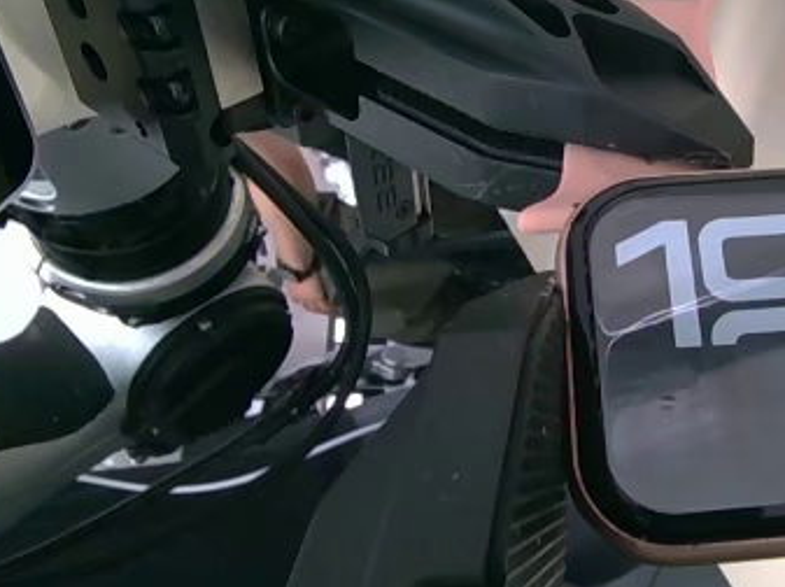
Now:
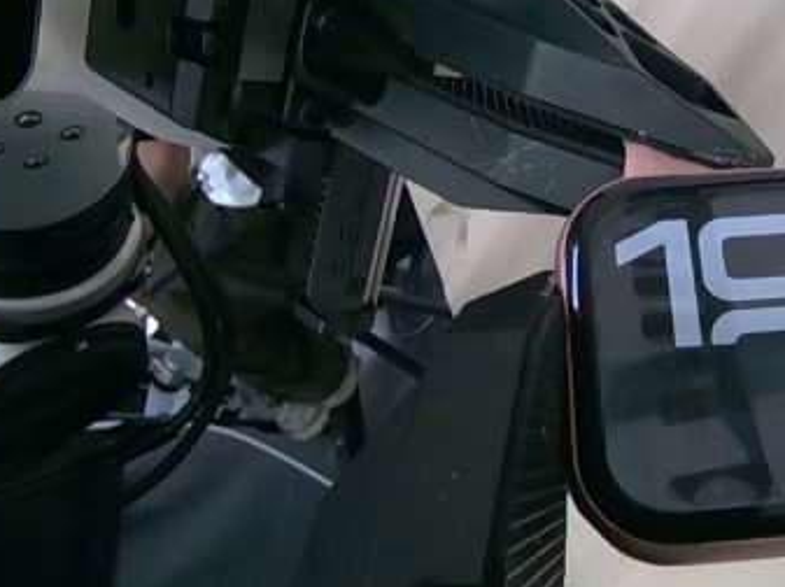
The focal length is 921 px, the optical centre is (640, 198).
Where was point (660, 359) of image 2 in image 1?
moved
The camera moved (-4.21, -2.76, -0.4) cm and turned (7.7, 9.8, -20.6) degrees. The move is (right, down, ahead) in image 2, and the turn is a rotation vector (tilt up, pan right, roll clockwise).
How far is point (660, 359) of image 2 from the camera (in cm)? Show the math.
Match in image 1: it moved, so can't triangulate
Depth ≈ 9.0 cm
